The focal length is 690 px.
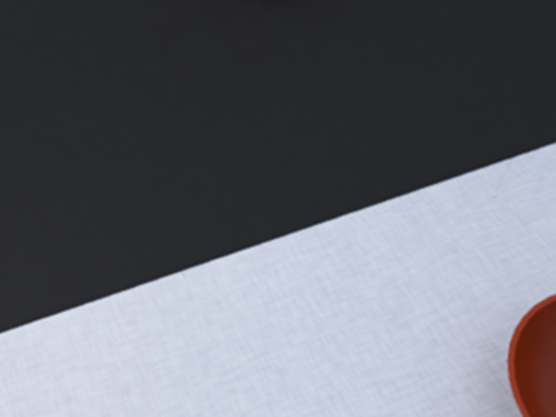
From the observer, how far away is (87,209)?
1.37 metres

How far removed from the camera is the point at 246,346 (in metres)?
0.36

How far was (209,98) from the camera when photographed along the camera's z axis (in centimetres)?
159.9

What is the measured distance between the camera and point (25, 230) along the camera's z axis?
132.8cm

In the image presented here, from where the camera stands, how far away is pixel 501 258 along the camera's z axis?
40.8 cm

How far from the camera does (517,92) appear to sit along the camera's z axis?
1.67m

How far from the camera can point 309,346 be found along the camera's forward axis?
1.189ft

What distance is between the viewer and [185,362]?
35.1 cm
